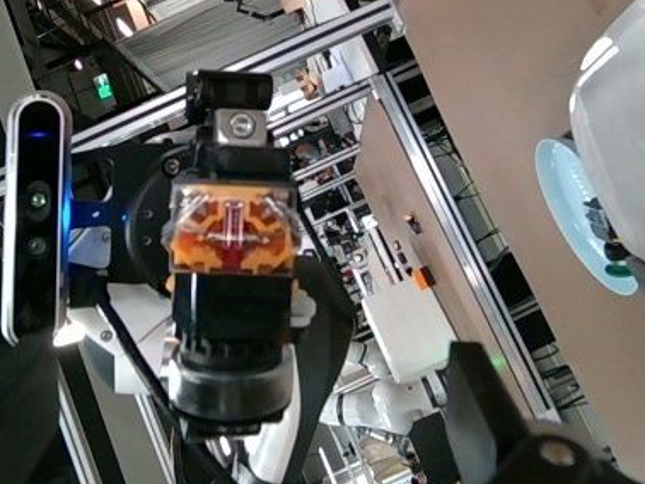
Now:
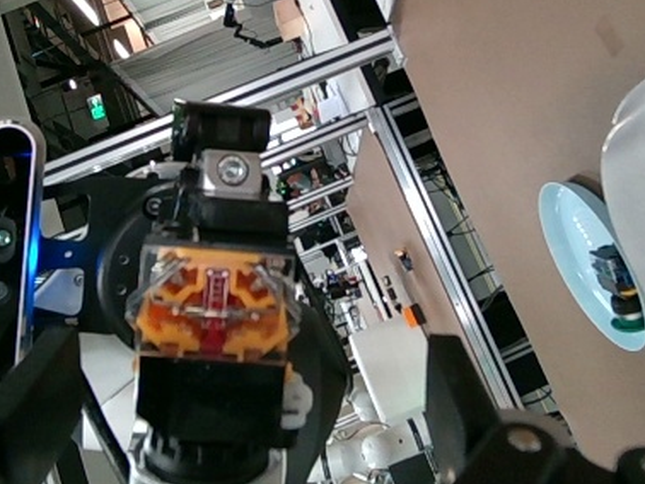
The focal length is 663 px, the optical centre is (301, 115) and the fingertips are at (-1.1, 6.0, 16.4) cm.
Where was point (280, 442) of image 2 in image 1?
[289, 338]
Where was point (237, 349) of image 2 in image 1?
[252, 265]
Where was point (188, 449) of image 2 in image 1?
[216, 346]
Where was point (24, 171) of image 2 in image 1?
[54, 139]
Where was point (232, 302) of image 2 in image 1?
[247, 228]
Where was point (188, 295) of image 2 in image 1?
[211, 223]
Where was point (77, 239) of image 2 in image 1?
[103, 200]
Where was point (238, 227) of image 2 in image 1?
[248, 169]
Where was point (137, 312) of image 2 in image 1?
[171, 238]
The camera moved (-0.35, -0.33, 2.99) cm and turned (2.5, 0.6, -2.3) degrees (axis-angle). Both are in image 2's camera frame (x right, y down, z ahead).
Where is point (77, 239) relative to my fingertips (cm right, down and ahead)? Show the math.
In image 1: (103, 200)
Lens distortion: small, but the point shifts too little to triangulate reliably
Depth by eye: about 33.5 cm
Right of the camera = (x - centre x) * depth / focal length = (77 - 301) * 33.5 / 663 = -11.3 cm
Down from the camera = (y - centre y) * depth / focal length = (239 - 115) * 33.5 / 663 = 6.3 cm
From the fingertips = (right, down, depth) - fingertips = (-11.3, 6.3, 33.5) - (-1.1, 6.0, 16.4) = (-10.2, 0.3, 17.1) cm
Between the fingers? no
